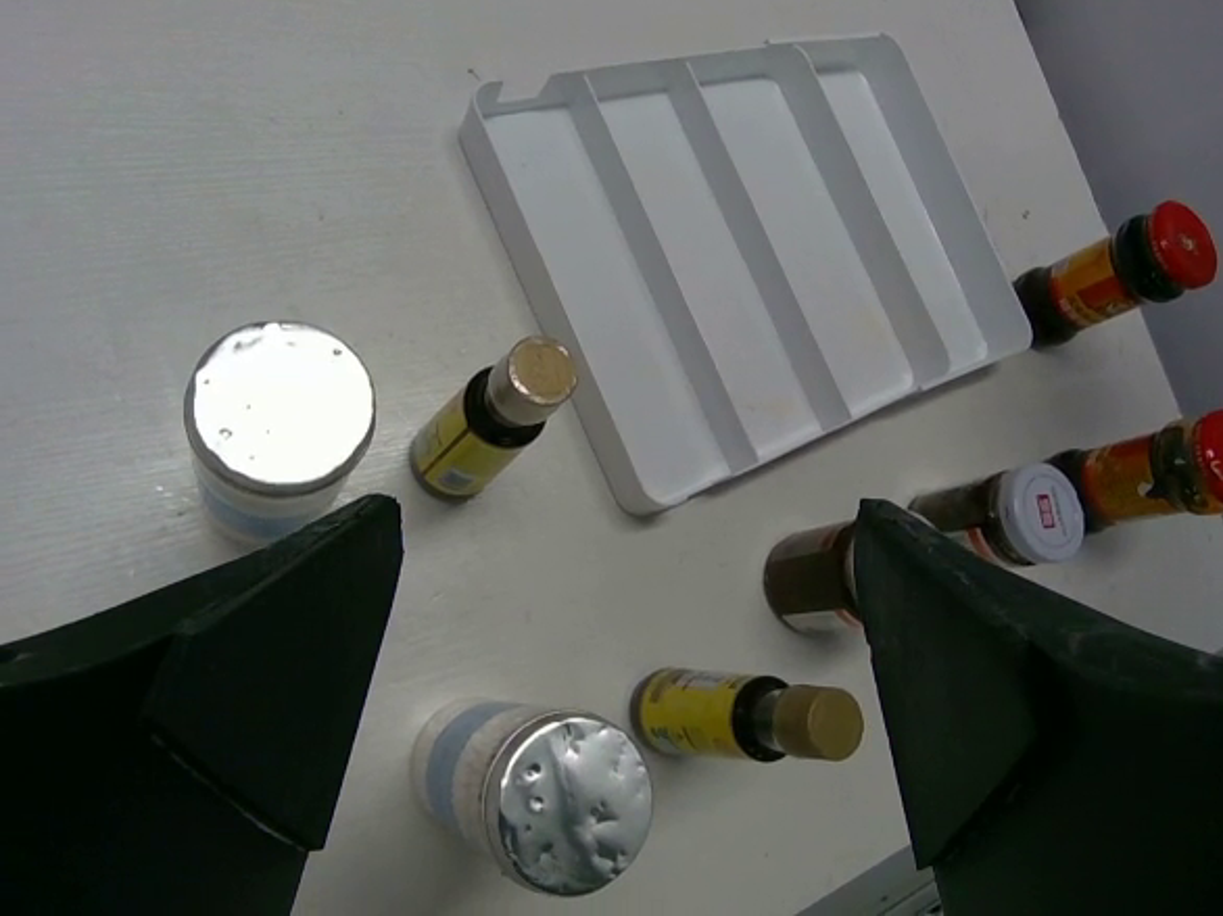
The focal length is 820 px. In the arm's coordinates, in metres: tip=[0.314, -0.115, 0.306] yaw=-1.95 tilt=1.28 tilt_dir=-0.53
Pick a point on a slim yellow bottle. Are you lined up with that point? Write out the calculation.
Slim yellow bottle: pixel (470, 441)
Spot straight below the gripper: (367, 642)
Gap right in the picture ≈ 0.019 m
Gap up in the picture ≈ 0.077 m
Picture right, in the arm's axes = (cos(yaw), sin(yaw)) = (cos(-1.95), sin(-1.95)) = (-0.370, -0.929)
Picture up, in the arm's axes = (-sin(yaw), cos(yaw)) = (0.929, -0.370)
Move = gap right × picture right + gap up × picture up = 0.019 × (-0.370, -0.929) + 0.077 × (0.929, -0.370) = (0.065, -0.046) m
Target = tip + move = (0.314, -0.115) + (0.065, -0.046) = (0.379, -0.161) m
Distance to move = √(0.065² + (-0.046)²) = 0.080 m
Lined up (within 0.02 m)? 0.080 ≥ 0.02, so no
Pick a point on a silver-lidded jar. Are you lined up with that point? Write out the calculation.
Silver-lidded jar: pixel (280, 395)
Spot straight below the gripper: (367, 642)
Gap right in the picture ≈ -0.058 m
Gap up in the picture ≈ 0.064 m
Picture right, in the arm's axes = (cos(yaw), sin(yaw)) = (cos(-1.95), sin(-1.95)) = (-0.370, -0.929)
Picture up, in the arm's axes = (-sin(yaw), cos(yaw)) = (0.929, -0.370)
Move = gap right × picture right + gap up × picture up = -0.058 × (-0.370, -0.929) + 0.064 × (0.929, -0.370) = (0.081, 0.030) m
Target = tip + move = (0.314, -0.115) + (0.081, 0.030) = (0.395, -0.085) m
Distance to move = √(0.081² + 0.030²) = 0.086 m
Lined up (within 0.02 m)? 0.086 ≥ 0.02, so no
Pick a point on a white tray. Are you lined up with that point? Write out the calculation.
White tray: pixel (744, 228)
Spot straight below the gripper: (367, 642)
Gap right in the picture ≈ 0.206 m
Gap up in the picture ≈ 0.279 m
Picture right, in the arm's axes = (cos(yaw), sin(yaw)) = (cos(-1.95), sin(-1.95)) = (-0.370, -0.929)
Picture up, in the arm's axes = (-sin(yaw), cos(yaw)) = (0.929, -0.370)
Move = gap right × picture right + gap up × picture up = 0.206 × (-0.370, -0.929) + 0.279 × (0.929, -0.370) = (0.183, -0.295) m
Target = tip + move = (0.314, -0.115) + (0.183, -0.295) = (0.497, -0.410) m
Distance to move = √(0.183² + (-0.295)²) = 0.347 m
Lined up (within 0.02 m)? 0.347 ≥ 0.02, so no
